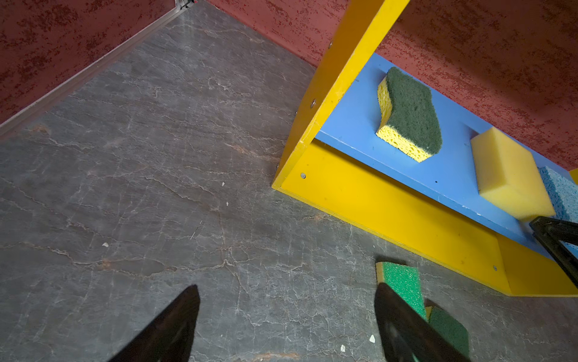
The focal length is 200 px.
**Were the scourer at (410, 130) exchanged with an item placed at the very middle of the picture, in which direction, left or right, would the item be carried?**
right

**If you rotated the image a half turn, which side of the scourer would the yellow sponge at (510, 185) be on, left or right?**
left

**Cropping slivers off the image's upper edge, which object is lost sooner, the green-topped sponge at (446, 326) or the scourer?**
the scourer

